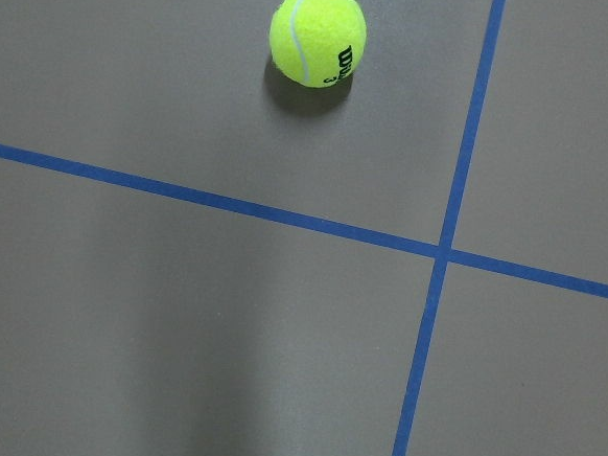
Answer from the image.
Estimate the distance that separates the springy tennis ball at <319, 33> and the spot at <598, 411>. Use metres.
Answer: 0.351 metres
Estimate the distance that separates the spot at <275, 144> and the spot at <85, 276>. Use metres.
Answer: 0.176 metres
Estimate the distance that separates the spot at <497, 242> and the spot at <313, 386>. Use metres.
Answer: 0.180 metres
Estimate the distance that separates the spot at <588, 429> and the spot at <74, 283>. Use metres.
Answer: 0.409 metres
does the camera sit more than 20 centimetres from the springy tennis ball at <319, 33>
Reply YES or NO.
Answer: YES
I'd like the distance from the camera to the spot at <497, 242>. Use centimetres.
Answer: 37.6 centimetres
